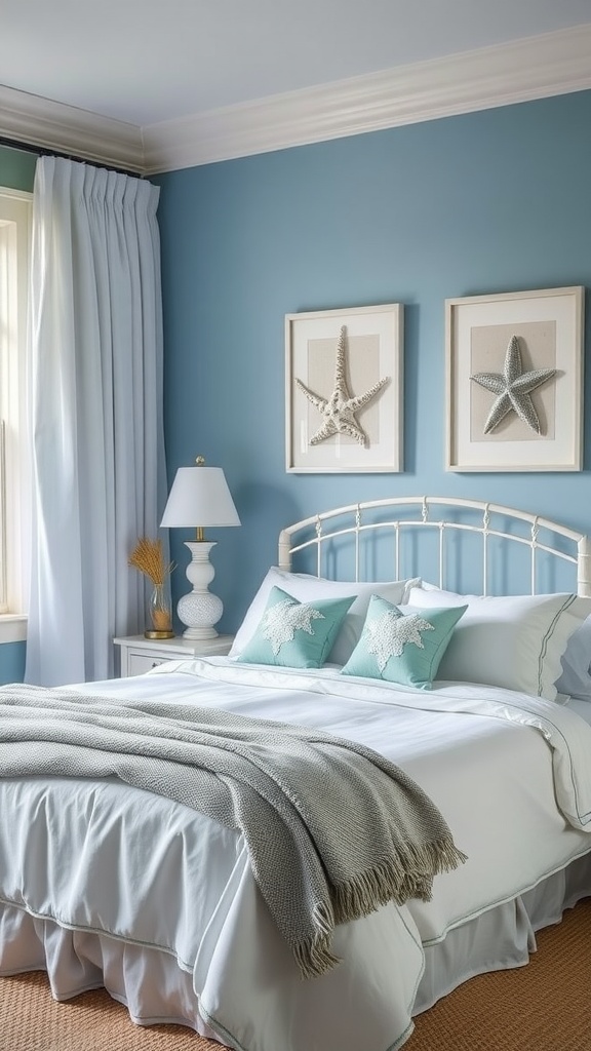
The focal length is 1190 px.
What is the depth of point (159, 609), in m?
5.156
